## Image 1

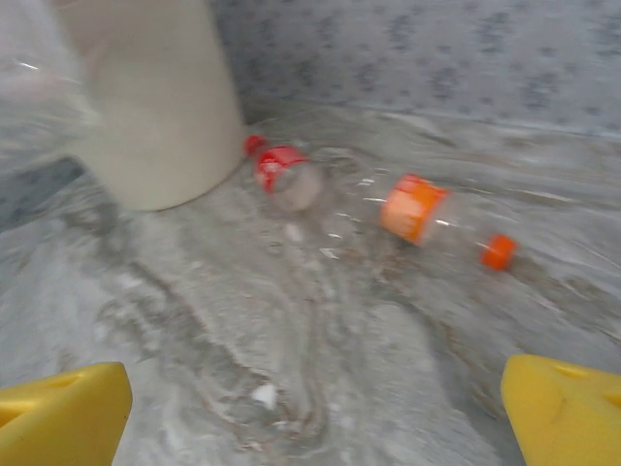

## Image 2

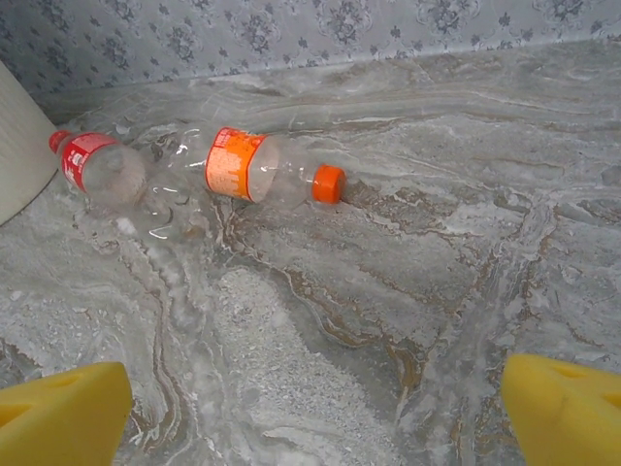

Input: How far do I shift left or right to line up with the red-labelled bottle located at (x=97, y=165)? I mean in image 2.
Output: About 19 cm to the left, I think.
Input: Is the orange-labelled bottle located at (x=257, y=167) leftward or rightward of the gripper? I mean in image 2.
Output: The answer is left.
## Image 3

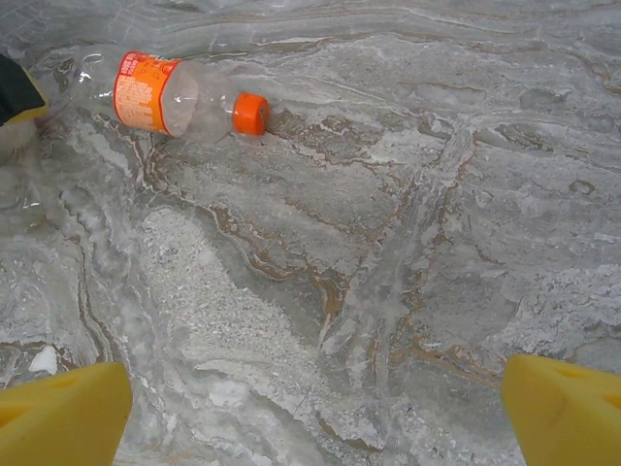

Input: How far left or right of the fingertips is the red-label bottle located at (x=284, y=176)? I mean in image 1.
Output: 3 cm to the left, approximately.
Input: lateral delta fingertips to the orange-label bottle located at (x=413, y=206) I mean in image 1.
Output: Close to 9 cm to the right.
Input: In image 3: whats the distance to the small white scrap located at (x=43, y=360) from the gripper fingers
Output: Around 25 cm, I'd say.
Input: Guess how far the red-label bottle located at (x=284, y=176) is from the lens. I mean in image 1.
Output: 40 cm.
